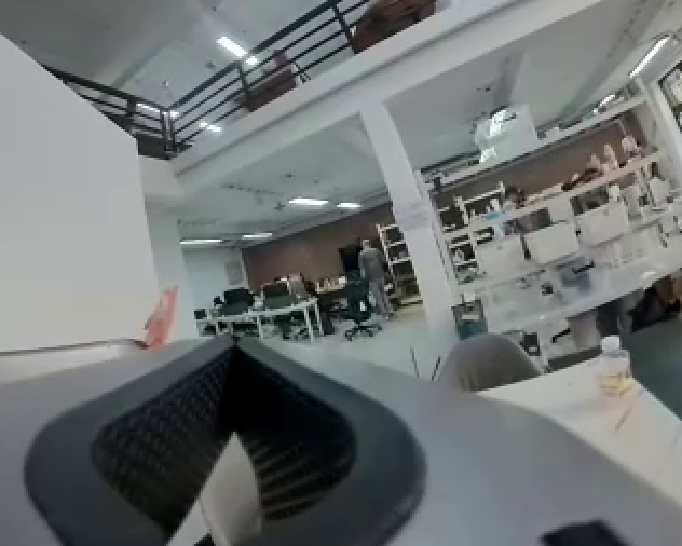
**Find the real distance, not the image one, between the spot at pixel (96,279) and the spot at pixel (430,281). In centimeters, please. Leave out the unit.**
223

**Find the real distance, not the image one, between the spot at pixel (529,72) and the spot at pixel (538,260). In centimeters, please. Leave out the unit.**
204

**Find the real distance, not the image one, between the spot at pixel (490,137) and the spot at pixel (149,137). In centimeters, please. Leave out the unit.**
377

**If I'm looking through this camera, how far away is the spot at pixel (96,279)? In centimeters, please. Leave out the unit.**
99

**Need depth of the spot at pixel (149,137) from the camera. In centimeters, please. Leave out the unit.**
335

